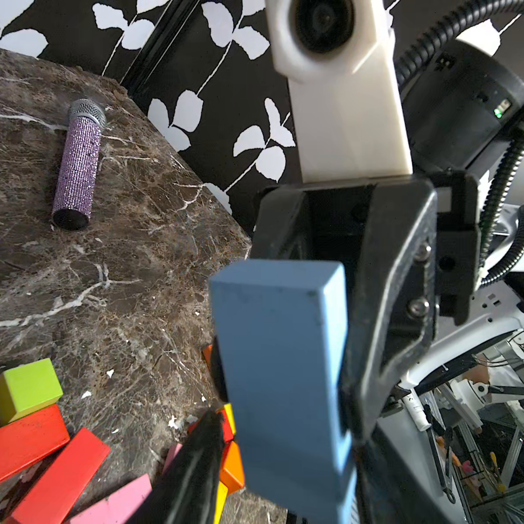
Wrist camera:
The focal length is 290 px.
Q1. Does the lime-green cube at [25, 390] appear somewhere other than left of the photo's centre?
A1. no

Q2. Dragging the lime-green cube at [25, 390] to the right in the image: toward the centre or away from the centre?
A2. toward the centre

